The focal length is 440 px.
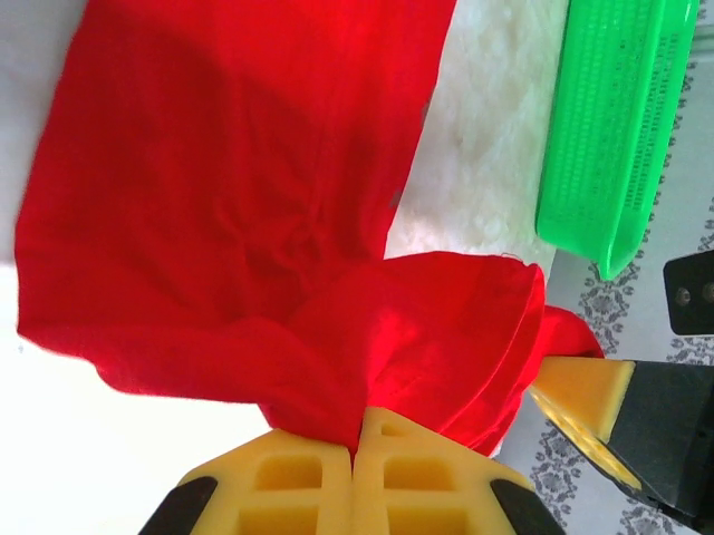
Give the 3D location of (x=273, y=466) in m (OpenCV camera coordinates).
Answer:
(-0.012, 0.032, 0.071)

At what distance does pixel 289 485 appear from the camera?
7.3cm

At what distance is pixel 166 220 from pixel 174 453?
0.121 metres

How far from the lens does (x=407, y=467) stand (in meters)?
0.072

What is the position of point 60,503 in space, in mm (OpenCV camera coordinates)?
(-122, 98, 184)

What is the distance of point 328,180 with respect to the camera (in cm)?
25.5

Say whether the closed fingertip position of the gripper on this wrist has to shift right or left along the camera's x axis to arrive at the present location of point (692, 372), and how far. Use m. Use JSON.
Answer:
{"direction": "right", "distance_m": 0.137}

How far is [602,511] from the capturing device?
652 millimetres

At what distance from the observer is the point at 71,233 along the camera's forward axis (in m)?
0.162

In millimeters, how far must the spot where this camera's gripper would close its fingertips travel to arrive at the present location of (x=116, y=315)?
122

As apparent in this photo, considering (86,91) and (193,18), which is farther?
(193,18)

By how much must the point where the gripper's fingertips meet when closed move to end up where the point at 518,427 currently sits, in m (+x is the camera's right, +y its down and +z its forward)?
(0.285, 0.230, 0.645)

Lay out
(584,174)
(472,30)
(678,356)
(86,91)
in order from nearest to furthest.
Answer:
1. (86,91)
2. (472,30)
3. (584,174)
4. (678,356)

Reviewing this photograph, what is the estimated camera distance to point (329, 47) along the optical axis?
236 mm

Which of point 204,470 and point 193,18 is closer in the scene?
point 204,470

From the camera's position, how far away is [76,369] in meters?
0.177

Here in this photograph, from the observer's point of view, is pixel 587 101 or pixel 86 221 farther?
pixel 587 101

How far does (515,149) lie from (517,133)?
1.7 cm

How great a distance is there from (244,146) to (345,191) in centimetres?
7.8

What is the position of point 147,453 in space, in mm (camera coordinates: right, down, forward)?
(-98, 88, 211)

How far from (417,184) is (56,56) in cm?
24.4

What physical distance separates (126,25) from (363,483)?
17.5cm

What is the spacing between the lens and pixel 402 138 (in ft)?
0.987

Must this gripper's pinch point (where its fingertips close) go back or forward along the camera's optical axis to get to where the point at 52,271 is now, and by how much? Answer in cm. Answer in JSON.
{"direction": "forward", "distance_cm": 6.4}

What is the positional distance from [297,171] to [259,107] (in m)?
0.039

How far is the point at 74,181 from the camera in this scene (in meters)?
0.159

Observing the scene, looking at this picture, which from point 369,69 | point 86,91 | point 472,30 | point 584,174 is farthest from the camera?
point 584,174
